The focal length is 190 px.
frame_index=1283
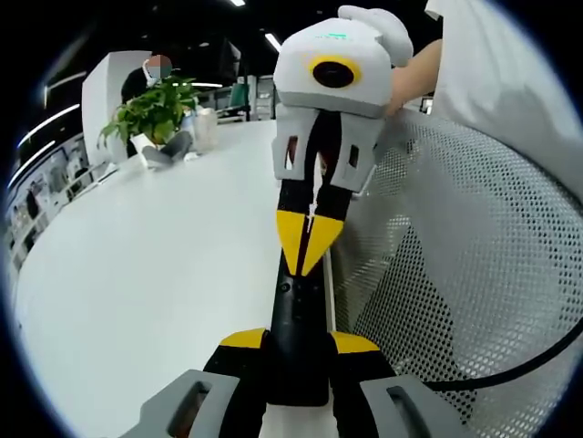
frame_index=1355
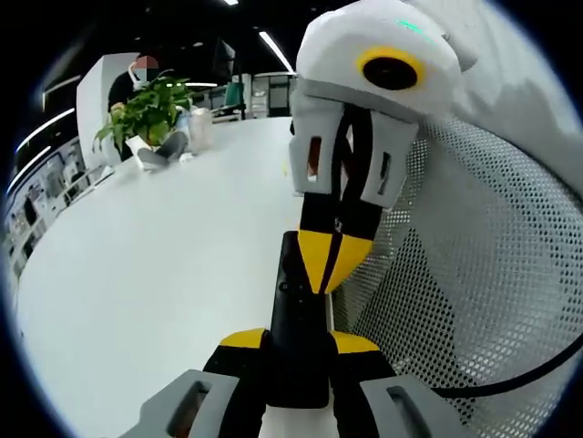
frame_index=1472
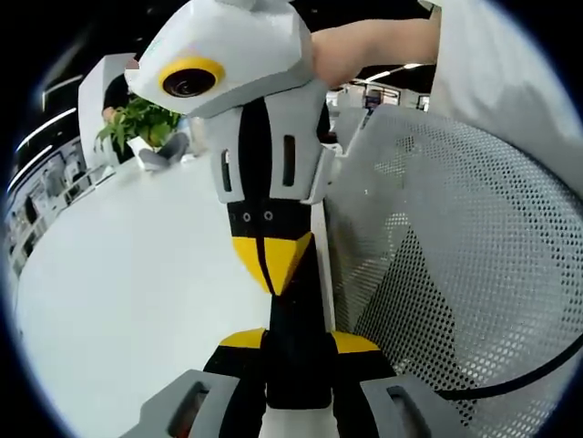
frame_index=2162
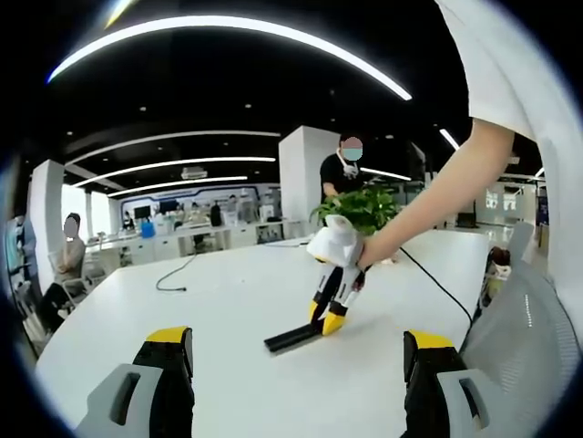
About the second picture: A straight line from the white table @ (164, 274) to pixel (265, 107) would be 248 inches long.
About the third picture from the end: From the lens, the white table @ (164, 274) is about 6 inches away.
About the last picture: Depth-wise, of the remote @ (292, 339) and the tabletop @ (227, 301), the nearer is the remote.
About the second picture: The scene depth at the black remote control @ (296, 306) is 5 inches.
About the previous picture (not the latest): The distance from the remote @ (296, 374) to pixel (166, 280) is 6 inches.
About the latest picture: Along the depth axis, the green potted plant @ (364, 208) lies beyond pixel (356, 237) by 17 inches.
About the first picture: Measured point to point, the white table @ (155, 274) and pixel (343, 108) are 9 inches apart.
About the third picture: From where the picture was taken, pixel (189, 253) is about 7 inches away.
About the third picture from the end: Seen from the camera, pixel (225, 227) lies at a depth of 8 inches.
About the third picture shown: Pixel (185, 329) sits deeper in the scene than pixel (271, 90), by 2 inches.
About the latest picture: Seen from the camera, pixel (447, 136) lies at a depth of 111 inches.
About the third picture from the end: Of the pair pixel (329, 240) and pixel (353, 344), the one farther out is pixel (329, 240).
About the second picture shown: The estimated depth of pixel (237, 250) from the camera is 7 inches.
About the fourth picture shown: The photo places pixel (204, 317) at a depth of 15 inches.
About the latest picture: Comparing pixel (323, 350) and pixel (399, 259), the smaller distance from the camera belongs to pixel (323, 350).
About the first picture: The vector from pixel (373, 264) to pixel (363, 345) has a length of 5 inches.
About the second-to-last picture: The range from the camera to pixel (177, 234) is 8 inches.
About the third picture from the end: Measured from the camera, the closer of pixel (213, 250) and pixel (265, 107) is pixel (213, 250).
